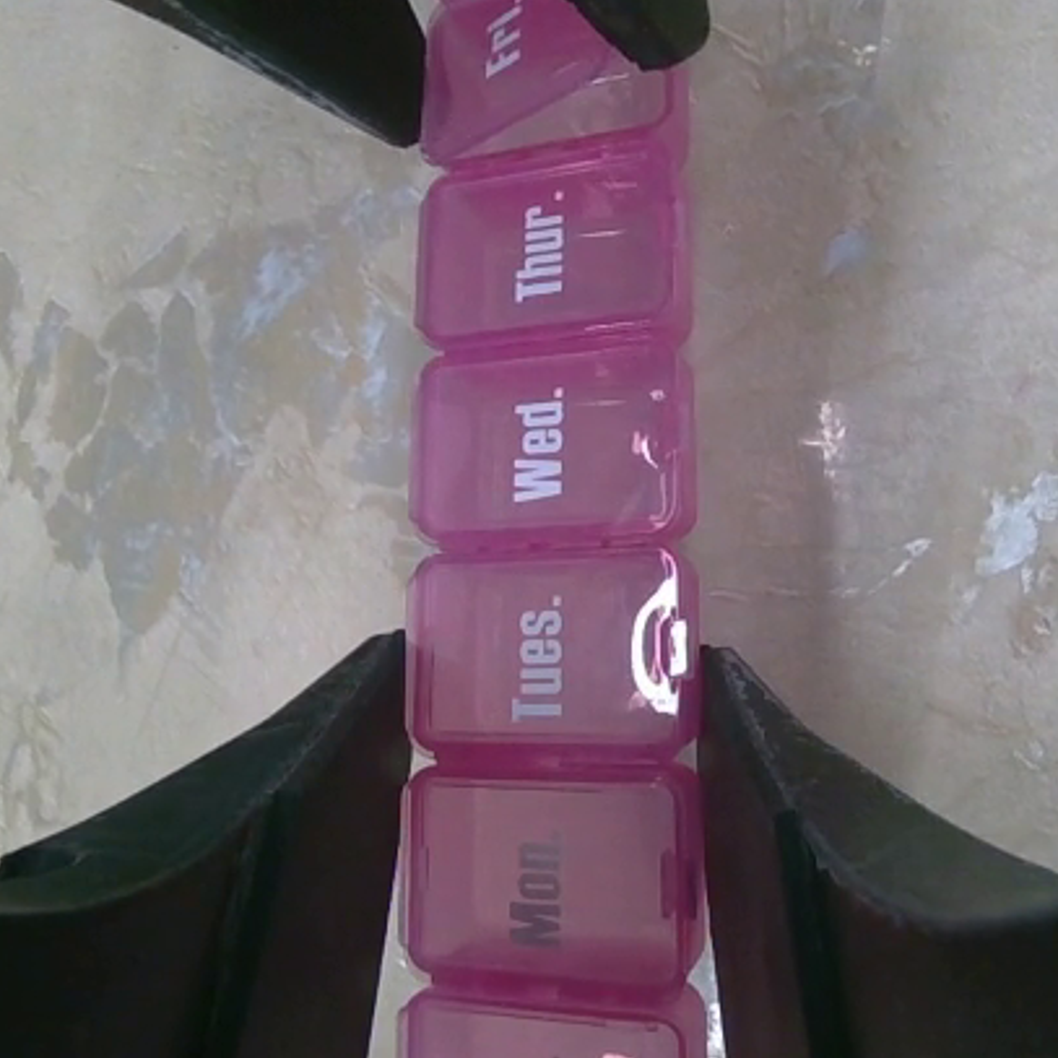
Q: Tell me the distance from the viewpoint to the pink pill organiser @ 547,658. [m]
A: Estimated at 0.132 metres.
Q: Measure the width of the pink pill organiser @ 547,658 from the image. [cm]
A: About 2.7 centimetres across.
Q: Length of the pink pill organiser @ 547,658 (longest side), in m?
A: About 0.039 metres, I think.
